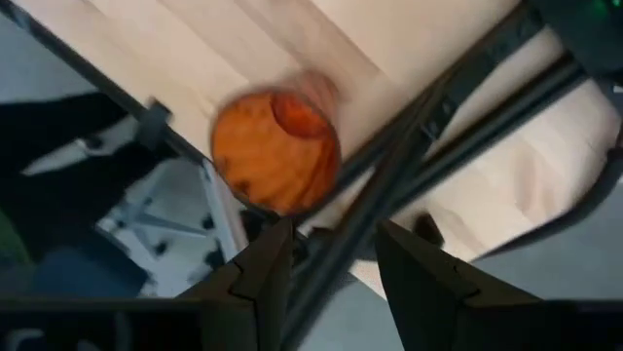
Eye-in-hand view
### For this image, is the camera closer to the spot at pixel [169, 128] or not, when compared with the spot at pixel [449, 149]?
no

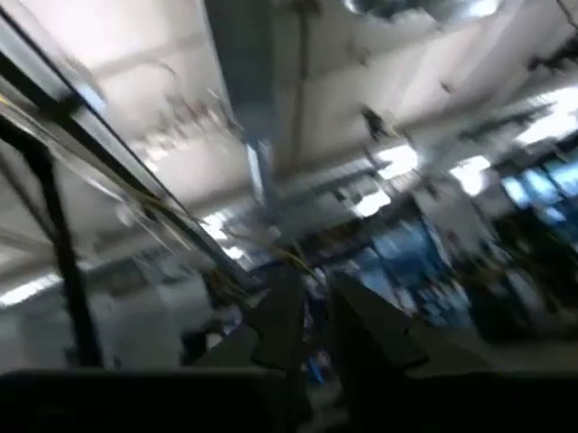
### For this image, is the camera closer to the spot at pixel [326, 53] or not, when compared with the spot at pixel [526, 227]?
yes

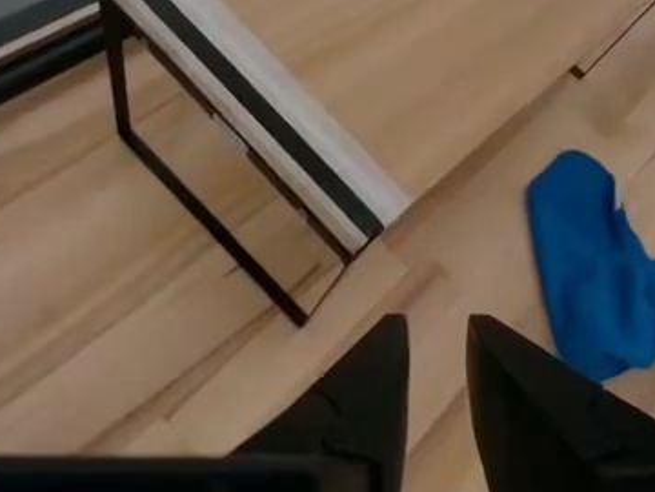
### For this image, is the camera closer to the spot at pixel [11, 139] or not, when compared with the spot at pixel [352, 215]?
no

